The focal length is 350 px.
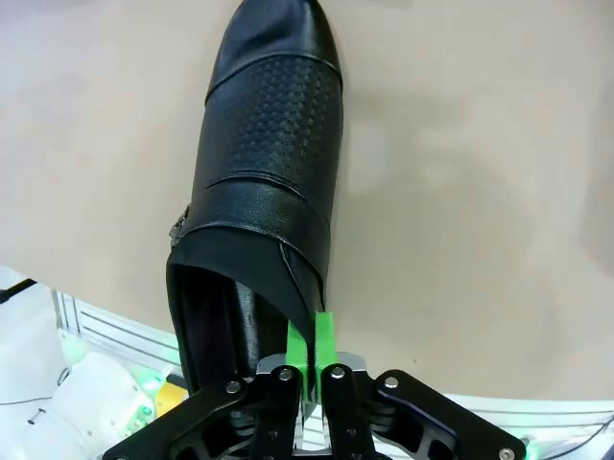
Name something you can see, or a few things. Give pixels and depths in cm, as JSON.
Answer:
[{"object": "black glossy leather slip-on shoe", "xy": [269, 162], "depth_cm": 14.5}]

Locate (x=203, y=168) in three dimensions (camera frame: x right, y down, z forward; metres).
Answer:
(-0.050, -0.032, 0.158)

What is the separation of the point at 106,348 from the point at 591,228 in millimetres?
655

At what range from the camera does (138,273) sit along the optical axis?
0.881ft

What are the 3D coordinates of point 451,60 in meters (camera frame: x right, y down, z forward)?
(0.088, -0.108, 0.185)

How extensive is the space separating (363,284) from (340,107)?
121 mm

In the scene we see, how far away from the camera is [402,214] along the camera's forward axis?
0.718ft

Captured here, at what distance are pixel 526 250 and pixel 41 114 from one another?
16.52 inches

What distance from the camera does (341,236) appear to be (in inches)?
9.05

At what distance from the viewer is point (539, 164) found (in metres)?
0.19

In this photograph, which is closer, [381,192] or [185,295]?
[185,295]

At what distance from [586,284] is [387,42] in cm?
23.1

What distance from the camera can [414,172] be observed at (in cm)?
21.0

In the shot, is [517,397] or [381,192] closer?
[381,192]

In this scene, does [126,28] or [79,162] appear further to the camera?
[79,162]

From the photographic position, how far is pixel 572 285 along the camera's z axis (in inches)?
8.30

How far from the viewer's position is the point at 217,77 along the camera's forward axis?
7.34 inches

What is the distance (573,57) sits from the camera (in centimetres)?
16.5
